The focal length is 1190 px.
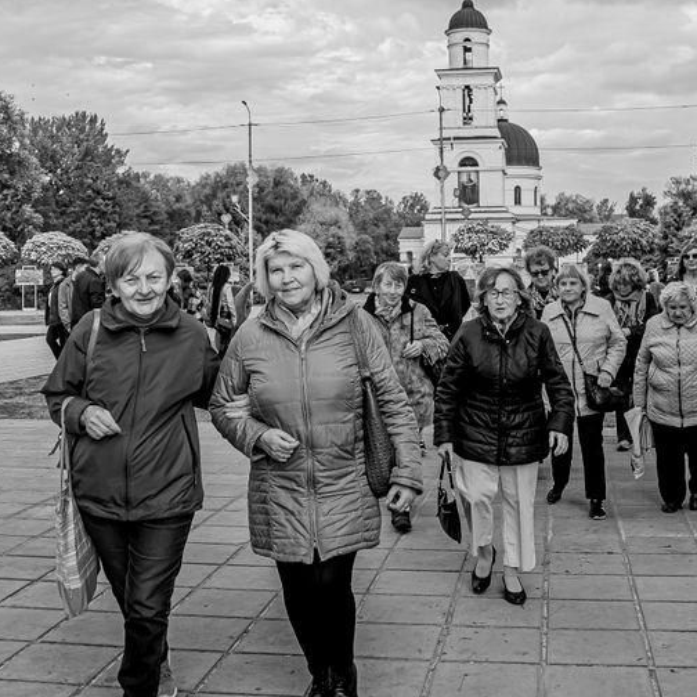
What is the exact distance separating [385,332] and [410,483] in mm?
4239

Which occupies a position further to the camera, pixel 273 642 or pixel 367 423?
pixel 273 642

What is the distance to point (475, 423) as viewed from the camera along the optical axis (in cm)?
584

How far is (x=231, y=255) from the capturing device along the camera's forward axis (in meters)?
63.7

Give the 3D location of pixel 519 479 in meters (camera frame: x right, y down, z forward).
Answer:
(0.83, 0.64, 5.82)

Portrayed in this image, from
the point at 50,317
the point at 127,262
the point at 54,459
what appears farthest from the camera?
the point at 50,317

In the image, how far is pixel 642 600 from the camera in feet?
18.8

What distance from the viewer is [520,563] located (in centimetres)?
577

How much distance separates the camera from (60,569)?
13.6 ft

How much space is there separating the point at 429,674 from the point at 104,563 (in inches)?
55.8

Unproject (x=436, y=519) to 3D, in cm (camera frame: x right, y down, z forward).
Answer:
(57, 110, 769)

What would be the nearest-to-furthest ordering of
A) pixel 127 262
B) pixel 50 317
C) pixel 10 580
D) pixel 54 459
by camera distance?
pixel 127 262
pixel 10 580
pixel 54 459
pixel 50 317

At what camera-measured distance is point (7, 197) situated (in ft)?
230

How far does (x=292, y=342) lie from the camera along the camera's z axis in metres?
4.13

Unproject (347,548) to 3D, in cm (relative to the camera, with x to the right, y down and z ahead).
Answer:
(0, 68, 407)

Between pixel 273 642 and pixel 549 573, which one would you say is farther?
pixel 549 573

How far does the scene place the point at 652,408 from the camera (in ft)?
26.3

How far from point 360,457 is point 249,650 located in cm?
137

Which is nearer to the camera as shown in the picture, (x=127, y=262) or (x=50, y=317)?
(x=127, y=262)

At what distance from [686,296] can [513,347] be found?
2546 mm

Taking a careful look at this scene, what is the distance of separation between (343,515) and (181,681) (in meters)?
1.17

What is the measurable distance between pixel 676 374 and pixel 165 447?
473 centimetres

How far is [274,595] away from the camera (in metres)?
5.93
